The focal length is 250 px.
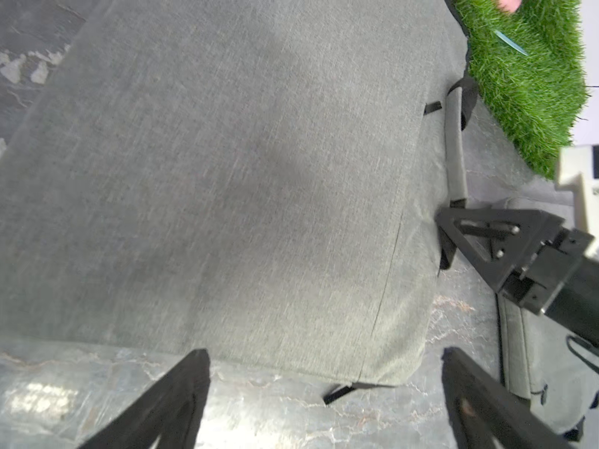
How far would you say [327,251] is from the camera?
0.176 meters

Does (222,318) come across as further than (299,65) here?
No

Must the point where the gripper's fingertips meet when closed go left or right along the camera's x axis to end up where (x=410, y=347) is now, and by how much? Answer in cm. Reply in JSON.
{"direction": "right", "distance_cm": 9.0}

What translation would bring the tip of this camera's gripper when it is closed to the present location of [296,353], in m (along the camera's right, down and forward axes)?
(-0.008, 0.032, 0.075)

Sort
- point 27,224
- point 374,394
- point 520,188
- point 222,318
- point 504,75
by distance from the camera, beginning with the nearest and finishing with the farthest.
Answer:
point 27,224 → point 222,318 → point 374,394 → point 504,75 → point 520,188

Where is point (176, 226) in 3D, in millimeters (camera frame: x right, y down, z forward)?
(-64, 1, 138)

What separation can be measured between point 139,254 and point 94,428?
97mm

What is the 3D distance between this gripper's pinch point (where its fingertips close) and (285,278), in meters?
0.072

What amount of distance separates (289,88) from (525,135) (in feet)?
1.289

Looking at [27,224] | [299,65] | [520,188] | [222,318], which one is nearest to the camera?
[27,224]

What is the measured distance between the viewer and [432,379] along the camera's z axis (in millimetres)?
270

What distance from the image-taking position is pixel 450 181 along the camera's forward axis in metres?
0.246

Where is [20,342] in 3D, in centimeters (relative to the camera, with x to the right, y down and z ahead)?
(-13.9, 5.5, 13.7)

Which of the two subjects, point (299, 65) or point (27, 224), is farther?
point (299, 65)

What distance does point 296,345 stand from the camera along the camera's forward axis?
17.0 cm

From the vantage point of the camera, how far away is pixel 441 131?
24.8cm

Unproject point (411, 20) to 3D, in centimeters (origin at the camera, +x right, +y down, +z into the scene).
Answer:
(10.9, -18.6, 23.4)

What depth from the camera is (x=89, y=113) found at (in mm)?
125

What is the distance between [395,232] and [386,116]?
9.2 cm

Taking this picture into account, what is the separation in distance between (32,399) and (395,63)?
0.321 meters

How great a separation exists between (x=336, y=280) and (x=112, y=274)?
0.128 metres

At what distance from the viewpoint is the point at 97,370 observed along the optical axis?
0.149 meters

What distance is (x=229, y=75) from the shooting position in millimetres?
153

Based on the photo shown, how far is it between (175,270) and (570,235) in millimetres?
265

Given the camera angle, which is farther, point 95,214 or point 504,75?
point 504,75

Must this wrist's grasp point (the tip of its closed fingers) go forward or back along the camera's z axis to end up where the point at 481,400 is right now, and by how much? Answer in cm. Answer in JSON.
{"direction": "back", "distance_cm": 2.6}

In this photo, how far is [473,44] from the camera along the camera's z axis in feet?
0.991
